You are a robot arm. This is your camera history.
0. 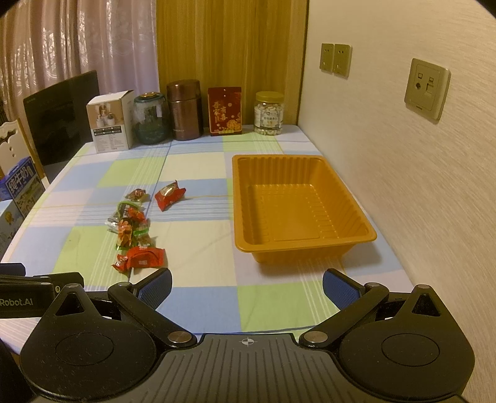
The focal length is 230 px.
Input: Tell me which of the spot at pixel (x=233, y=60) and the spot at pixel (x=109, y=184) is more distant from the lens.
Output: the spot at pixel (x=233, y=60)
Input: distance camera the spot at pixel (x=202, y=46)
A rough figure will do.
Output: about 61cm
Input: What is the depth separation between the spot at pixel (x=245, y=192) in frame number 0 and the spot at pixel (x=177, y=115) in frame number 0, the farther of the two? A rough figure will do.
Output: about 18cm
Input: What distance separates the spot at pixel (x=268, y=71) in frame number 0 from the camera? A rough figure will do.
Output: about 70cm
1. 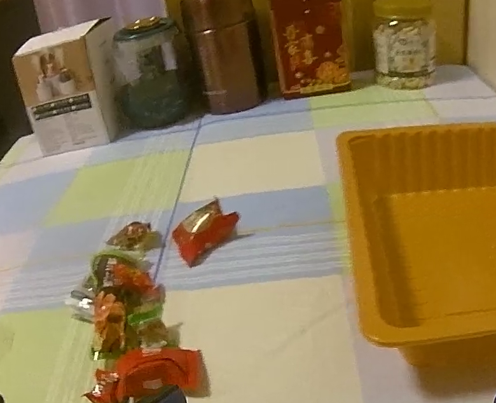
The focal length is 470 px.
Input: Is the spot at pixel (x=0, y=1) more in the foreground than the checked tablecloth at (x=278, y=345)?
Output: no
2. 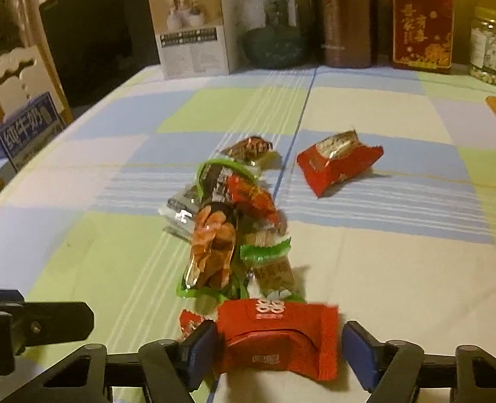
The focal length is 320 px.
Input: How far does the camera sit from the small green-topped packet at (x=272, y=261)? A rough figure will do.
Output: about 18cm
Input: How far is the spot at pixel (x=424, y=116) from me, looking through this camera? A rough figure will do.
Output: about 35cm
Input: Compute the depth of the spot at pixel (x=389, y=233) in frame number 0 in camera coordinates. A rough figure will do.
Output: about 39cm
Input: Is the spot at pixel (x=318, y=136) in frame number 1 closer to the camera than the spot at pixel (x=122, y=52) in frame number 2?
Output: yes
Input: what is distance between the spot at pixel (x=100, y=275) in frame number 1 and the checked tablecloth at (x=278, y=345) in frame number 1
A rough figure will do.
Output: about 18cm
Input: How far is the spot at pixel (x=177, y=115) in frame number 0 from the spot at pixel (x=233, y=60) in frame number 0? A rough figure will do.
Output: about 27cm
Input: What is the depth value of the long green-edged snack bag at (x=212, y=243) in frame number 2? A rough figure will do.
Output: about 20cm
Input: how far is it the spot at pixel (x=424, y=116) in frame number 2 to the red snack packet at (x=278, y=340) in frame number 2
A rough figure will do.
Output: about 34cm
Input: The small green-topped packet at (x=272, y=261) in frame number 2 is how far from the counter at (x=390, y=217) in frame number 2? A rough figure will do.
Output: about 10cm
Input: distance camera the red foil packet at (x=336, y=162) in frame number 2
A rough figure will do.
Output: about 25cm
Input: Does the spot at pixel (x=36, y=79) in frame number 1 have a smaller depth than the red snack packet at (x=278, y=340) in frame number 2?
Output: no
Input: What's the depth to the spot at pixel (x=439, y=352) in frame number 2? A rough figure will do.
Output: about 14cm
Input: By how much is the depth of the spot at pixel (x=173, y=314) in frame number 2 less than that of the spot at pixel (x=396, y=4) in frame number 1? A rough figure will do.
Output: 47cm
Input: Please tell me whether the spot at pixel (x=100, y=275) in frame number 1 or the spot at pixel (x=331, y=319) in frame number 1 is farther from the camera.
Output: the spot at pixel (x=100, y=275) in frame number 1
